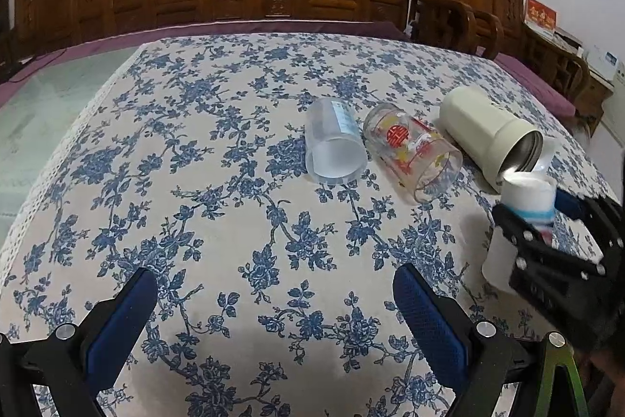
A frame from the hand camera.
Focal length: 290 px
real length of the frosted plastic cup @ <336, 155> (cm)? 9.0 centimetres.
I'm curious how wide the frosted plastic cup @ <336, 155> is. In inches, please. 2.1 inches.
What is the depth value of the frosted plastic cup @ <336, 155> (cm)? 27.5 centimetres.
